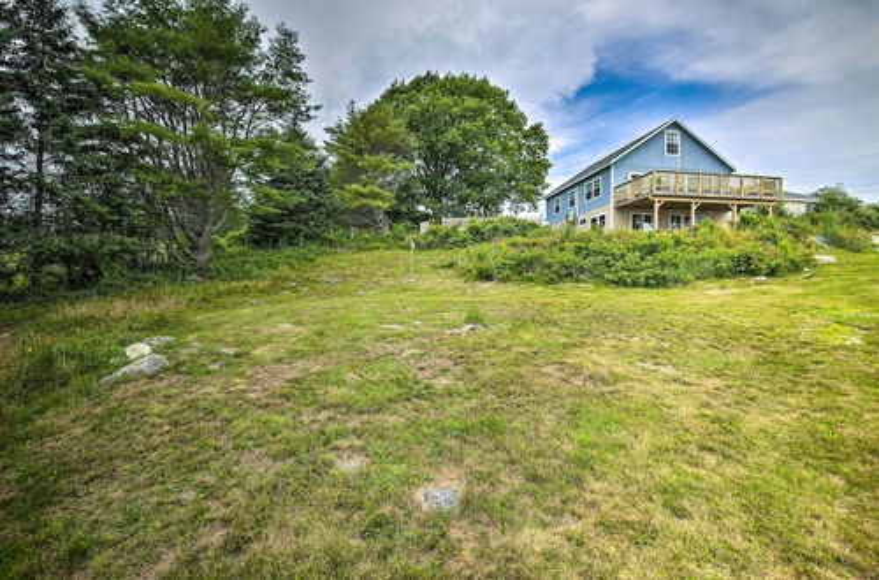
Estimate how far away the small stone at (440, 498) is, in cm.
201.6
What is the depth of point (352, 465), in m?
2.350
